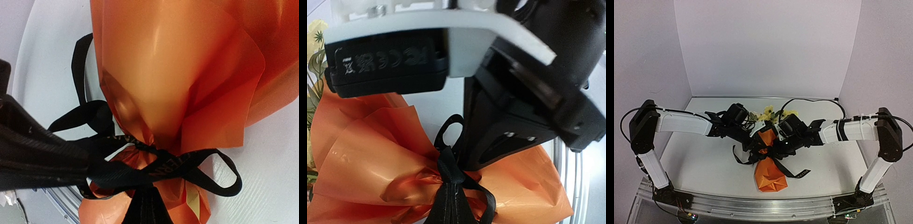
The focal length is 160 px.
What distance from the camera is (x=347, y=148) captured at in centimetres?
9.8

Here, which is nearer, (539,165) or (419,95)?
(539,165)

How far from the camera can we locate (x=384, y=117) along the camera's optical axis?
14.2 centimetres

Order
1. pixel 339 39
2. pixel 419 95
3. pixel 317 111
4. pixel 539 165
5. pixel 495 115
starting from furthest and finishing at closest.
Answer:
pixel 419 95
pixel 539 165
pixel 317 111
pixel 495 115
pixel 339 39

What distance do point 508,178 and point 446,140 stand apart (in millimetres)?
108

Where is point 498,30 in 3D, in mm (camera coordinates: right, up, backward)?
(14, 25, -44)

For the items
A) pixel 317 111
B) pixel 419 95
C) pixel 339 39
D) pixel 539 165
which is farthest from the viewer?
pixel 419 95

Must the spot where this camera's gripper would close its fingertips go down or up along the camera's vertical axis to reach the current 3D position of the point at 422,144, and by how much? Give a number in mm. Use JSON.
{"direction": "up", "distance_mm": 20}

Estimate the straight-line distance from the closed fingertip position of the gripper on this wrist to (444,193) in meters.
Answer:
0.017

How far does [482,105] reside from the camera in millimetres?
84

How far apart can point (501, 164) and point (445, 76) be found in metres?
0.125

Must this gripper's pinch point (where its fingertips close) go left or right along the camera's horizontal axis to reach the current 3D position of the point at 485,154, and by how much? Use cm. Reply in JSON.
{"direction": "right", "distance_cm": 2.5}

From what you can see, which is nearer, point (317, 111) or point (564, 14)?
point (564, 14)

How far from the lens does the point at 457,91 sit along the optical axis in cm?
25.6

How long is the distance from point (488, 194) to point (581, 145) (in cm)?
8.0

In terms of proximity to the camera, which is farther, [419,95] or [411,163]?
[419,95]

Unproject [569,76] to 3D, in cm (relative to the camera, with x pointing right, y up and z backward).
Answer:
(5.6, 1.5, -6.0)

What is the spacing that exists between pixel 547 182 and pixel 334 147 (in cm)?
21.6

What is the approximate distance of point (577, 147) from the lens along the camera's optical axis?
0.211 ft

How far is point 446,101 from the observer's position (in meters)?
0.246

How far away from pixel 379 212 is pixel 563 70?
174 mm

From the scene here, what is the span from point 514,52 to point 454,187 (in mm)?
79

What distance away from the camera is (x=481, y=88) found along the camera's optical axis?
84mm

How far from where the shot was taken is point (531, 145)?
10.2 centimetres

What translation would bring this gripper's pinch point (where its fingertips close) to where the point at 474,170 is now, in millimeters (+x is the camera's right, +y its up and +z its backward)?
(18, 1, -33)

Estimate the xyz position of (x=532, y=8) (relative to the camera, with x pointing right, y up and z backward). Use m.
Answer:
(0.041, 0.051, -0.063)

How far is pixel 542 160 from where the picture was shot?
17.0 cm
